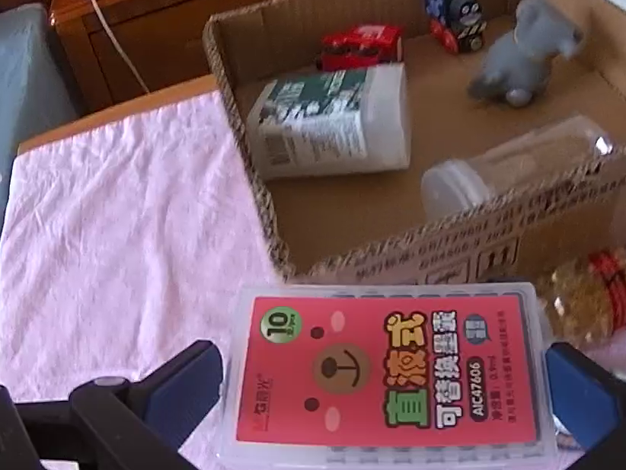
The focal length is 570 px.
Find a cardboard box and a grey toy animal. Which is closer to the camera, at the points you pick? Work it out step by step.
Cardboard box: at (616, 189), depth: about 23.9 cm
Grey toy animal: at (514, 72), depth: about 33.3 cm
Comparison: 23.9 < 33.3
Closer to the camera: cardboard box
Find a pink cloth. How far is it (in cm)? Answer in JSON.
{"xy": [129, 241], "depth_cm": 31.6}
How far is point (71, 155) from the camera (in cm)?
37.6
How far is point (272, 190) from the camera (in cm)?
31.2
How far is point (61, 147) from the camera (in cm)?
38.3
